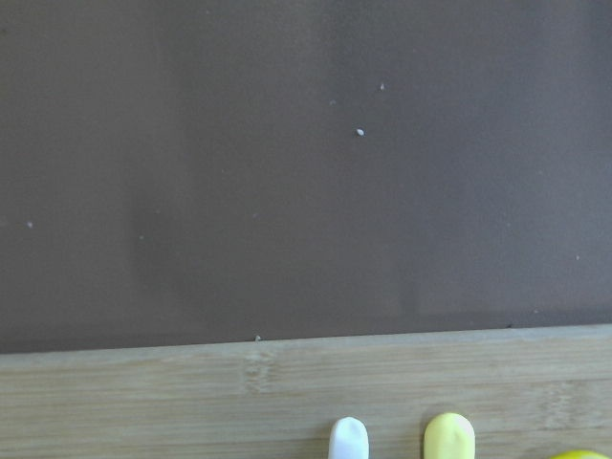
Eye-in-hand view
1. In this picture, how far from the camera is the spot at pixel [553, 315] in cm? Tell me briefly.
Roughly 21.2 centimetres.
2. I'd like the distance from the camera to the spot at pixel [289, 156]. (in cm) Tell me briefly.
The spot at pixel [289, 156] sits about 21.1 centimetres away.
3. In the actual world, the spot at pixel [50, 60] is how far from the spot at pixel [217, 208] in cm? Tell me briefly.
Roughly 10.8 centimetres.
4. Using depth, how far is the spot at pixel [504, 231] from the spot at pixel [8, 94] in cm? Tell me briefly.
About 24.8 centimetres apart.
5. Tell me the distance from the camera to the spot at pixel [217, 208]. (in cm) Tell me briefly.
Close to 21.3 centimetres.
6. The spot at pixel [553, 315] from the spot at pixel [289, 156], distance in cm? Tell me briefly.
My estimate is 14.8 centimetres.
